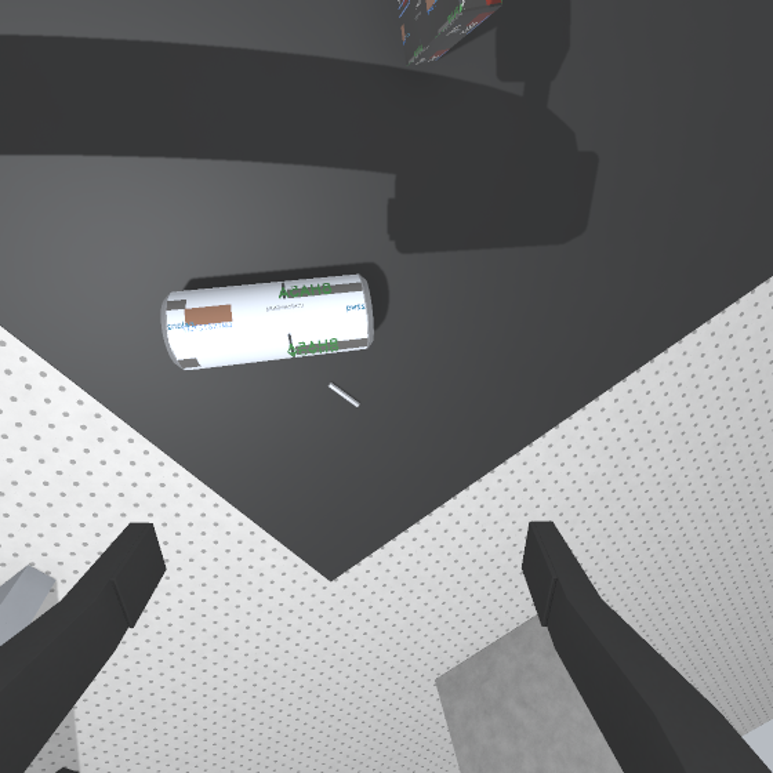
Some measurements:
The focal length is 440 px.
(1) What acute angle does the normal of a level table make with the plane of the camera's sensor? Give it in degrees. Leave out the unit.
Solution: 63
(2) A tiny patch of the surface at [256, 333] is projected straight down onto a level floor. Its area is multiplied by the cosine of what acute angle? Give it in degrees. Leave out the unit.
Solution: 2
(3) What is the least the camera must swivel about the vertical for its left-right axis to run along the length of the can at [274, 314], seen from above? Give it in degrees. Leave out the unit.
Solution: 3
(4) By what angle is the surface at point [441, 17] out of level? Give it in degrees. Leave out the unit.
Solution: 90
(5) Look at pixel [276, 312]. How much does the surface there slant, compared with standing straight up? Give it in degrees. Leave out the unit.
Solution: 62
